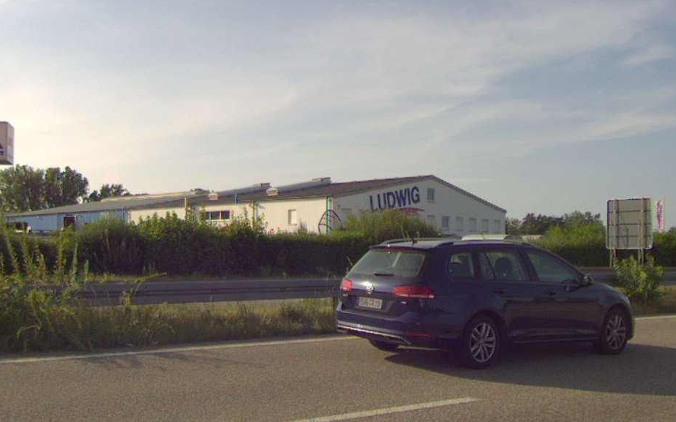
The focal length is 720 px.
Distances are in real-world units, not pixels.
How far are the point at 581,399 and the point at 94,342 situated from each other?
220 inches

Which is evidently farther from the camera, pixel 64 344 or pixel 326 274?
pixel 64 344

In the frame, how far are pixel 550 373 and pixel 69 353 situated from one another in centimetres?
547

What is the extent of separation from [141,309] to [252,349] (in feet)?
7.77

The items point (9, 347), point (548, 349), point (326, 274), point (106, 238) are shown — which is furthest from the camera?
point (106, 238)

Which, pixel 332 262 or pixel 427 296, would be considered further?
pixel 427 296

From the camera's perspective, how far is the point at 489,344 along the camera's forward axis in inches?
352

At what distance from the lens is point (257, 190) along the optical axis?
6945 centimetres

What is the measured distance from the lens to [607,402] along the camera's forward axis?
23.0 ft

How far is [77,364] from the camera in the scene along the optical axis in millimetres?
7430

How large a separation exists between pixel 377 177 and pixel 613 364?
5971cm

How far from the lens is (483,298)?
28.7ft

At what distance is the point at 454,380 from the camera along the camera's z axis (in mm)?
7601

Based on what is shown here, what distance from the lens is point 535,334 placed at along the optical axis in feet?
30.7

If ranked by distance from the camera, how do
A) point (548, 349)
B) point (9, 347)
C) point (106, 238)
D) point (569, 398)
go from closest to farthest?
point (569, 398), point (9, 347), point (548, 349), point (106, 238)

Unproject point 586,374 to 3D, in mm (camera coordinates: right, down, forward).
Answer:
(2669, 1728, 8389)

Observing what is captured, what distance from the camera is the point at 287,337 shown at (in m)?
7.37

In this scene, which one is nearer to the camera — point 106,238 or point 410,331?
point 410,331

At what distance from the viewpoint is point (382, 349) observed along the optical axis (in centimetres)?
781

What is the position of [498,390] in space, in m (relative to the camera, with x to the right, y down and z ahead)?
(1.52, 1.67, 7.27)

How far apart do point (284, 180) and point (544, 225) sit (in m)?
27.7

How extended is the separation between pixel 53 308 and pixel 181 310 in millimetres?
2207

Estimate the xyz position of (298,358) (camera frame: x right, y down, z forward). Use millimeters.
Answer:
(-428, 1500, 7619)
